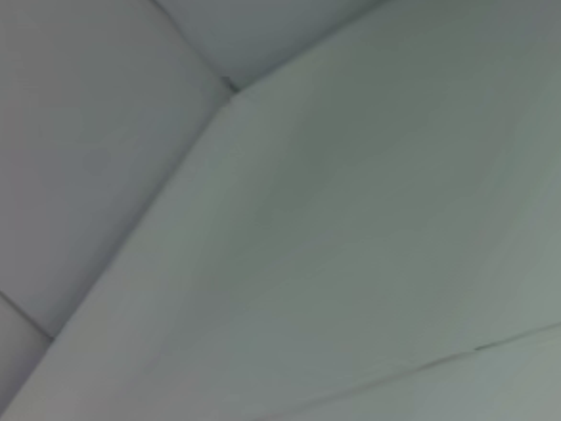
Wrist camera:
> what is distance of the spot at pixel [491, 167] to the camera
69.1cm
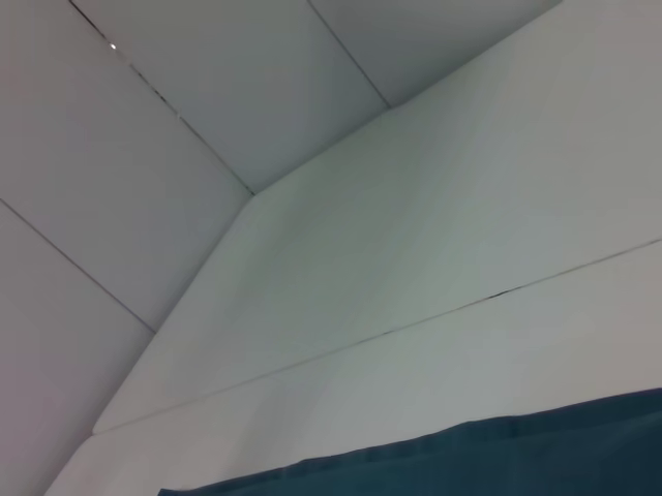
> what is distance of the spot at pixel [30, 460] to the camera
89.5cm
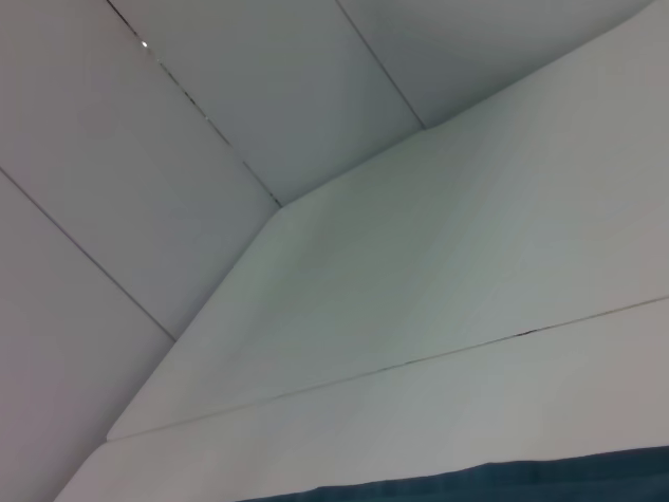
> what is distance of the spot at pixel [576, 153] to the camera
65.9cm
